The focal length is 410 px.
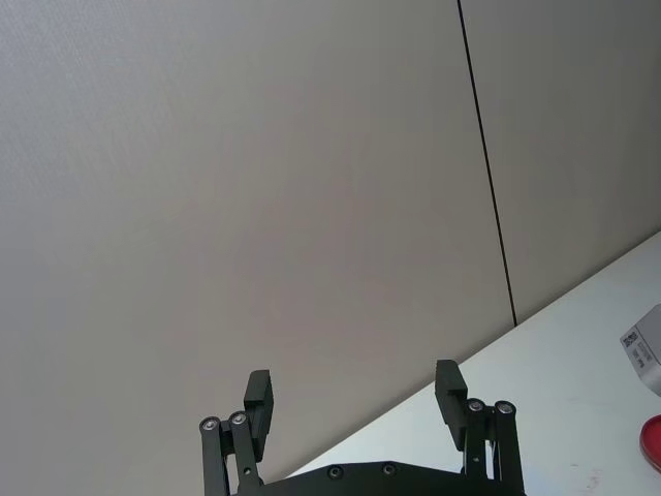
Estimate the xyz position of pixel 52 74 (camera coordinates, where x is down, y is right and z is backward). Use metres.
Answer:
(-0.116, -0.194, -0.279)

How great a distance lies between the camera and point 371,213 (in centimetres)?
40.2

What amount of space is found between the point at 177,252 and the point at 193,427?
15.7 cm

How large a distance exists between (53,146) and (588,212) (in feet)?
1.970

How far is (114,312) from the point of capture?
0.316 m

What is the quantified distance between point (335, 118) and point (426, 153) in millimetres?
108

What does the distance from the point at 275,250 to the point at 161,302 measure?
10.3 centimetres

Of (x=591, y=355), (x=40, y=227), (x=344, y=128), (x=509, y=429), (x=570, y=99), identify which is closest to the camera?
(x=509, y=429)

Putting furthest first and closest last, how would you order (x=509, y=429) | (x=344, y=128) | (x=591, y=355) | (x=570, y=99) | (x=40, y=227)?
(x=570, y=99), (x=591, y=355), (x=344, y=128), (x=40, y=227), (x=509, y=429)

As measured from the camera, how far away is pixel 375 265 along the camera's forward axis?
1.353ft

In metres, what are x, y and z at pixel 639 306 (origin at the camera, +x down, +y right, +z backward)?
(0.077, 0.366, -0.479)

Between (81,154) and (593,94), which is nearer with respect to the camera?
(81,154)

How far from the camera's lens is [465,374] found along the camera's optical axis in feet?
1.471

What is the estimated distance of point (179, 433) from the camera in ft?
1.153

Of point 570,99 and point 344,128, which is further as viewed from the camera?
point 570,99

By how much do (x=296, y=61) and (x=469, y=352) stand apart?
373 mm

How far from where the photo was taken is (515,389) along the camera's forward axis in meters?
0.408

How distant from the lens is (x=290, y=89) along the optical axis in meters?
0.351

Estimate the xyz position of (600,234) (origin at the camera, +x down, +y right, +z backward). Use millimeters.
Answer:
(-11, 374, -562)

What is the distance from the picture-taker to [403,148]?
1.335 feet

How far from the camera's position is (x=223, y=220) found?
34.2 cm

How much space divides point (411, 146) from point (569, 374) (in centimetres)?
28.0

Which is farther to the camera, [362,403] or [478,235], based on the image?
[478,235]
